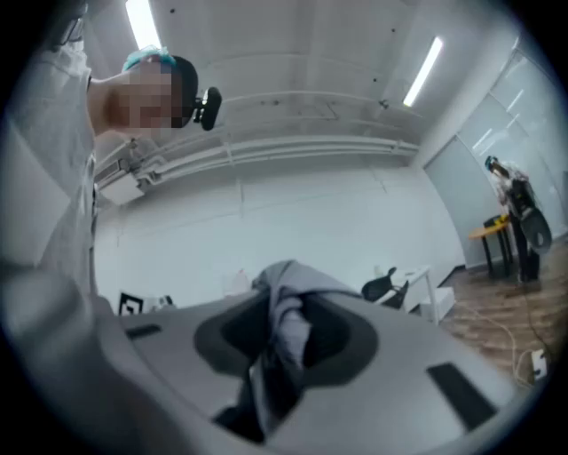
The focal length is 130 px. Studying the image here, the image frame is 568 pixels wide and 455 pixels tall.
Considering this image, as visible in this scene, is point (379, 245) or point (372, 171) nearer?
point (379, 245)

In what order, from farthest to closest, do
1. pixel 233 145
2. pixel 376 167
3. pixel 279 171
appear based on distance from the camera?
pixel 376 167 > pixel 279 171 > pixel 233 145

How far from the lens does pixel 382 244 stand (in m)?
1.735

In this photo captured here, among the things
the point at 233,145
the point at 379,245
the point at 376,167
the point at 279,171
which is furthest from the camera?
the point at 376,167

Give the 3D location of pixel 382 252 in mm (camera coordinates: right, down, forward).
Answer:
(1406, 439, 1690)

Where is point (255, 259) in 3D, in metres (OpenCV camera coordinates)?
(-0.392, 0.448, 1.601)

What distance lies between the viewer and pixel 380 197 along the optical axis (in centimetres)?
207.3

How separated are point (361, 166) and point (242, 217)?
241.3cm

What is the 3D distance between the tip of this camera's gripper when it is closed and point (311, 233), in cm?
169.2

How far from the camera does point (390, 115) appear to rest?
81.98 inches

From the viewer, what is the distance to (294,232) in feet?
5.774

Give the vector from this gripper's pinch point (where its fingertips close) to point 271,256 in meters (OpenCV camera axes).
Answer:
(-0.187, 0.362, 1.516)

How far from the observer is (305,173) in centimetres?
218.4

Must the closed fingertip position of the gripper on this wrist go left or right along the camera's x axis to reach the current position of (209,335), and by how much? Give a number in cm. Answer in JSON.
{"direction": "left", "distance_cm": 3.8}

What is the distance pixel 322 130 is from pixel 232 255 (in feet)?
8.706

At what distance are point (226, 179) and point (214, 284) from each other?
1.614 m

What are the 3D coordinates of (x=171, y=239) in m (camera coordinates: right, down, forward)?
(-1.713, 0.248, 1.625)

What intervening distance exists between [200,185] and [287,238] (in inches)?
68.99

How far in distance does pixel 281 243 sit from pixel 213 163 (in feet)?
4.744

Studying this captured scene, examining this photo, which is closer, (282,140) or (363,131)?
(282,140)

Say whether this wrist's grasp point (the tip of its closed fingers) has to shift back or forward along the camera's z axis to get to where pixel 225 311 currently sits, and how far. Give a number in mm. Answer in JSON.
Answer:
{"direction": "back", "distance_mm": 34}

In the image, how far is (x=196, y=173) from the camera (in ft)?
6.990

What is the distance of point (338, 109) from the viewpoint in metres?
2.169

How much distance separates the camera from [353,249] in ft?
5.578

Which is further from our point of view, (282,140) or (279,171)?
(279,171)

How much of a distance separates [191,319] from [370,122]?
321.2cm

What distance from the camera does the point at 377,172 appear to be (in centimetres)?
232.6
